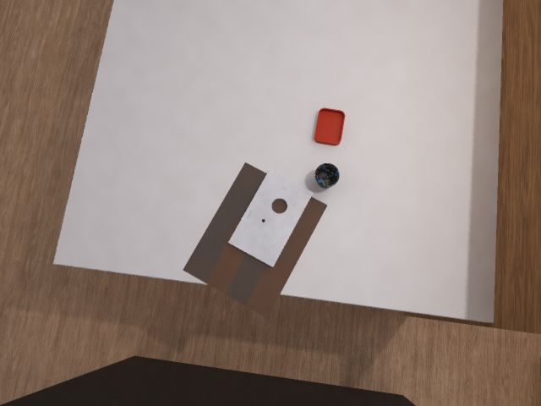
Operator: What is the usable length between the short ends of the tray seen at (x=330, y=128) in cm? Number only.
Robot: 9
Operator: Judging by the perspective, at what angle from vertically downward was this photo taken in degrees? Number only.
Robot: 12
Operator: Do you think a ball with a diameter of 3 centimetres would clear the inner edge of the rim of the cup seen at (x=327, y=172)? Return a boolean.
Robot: True
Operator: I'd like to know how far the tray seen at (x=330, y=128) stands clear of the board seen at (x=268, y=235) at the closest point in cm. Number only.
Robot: 13
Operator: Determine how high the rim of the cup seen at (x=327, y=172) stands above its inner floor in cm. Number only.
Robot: 5
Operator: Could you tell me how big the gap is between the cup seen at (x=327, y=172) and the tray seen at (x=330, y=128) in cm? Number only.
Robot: 7
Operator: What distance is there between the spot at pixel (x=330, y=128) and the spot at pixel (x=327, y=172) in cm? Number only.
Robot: 12
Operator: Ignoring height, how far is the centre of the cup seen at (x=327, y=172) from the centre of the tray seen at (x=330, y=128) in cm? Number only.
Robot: 14
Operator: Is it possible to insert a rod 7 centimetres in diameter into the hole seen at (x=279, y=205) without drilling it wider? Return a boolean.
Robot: False
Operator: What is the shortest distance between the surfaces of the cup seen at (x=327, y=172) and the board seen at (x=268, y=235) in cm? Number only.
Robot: 2
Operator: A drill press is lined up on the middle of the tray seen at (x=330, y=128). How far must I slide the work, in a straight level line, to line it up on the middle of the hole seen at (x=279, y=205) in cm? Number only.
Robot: 25
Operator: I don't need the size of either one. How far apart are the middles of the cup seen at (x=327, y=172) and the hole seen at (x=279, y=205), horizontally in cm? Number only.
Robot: 14
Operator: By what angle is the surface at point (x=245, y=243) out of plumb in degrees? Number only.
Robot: 90
